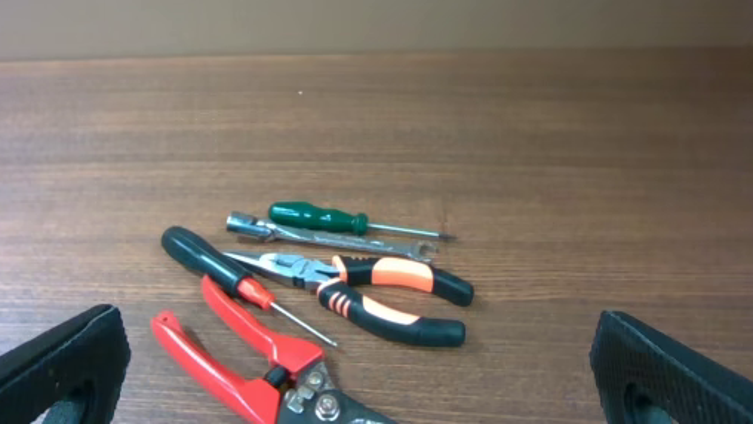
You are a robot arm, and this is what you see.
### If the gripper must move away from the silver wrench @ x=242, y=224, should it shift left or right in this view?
Right

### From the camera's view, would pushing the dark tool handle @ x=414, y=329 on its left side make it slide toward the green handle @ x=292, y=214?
No

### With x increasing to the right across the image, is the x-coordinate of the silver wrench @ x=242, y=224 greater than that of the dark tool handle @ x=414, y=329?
No

